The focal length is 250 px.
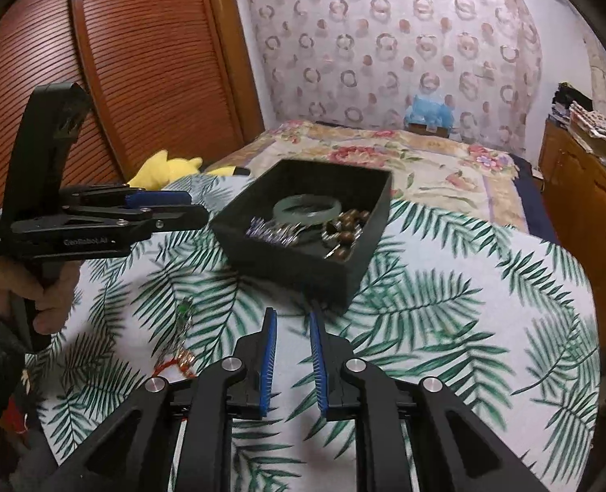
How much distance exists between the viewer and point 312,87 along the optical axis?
180.1cm

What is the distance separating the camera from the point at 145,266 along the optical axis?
0.267m

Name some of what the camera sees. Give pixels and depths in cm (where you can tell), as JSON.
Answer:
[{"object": "yellow plush toy", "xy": [165, 170], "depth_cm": 63.9}, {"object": "slatted wooden door", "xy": [132, 63]}, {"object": "pale green bangle", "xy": [309, 209]}, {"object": "black open box", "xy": [335, 266], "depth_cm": 15.6}]

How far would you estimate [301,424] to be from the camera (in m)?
0.131

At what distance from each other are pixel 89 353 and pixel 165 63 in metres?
1.135

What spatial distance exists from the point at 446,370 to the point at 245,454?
148 mm

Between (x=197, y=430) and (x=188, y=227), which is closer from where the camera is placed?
(x=197, y=430)

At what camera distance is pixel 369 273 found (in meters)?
0.212

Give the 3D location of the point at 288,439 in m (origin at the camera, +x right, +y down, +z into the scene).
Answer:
(-0.008, 0.123, 0.124)

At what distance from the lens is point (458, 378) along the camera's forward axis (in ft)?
0.429

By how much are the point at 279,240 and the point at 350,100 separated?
1.966m

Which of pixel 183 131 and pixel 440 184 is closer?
pixel 440 184

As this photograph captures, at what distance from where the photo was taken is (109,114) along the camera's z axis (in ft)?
2.039

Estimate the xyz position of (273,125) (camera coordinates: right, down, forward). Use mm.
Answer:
(-276, -1176, 2224)

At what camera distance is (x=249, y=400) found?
0.065 metres

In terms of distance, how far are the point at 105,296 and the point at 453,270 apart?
15.34 inches

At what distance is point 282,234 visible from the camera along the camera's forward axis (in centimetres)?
23.8

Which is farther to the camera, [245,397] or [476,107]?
[476,107]
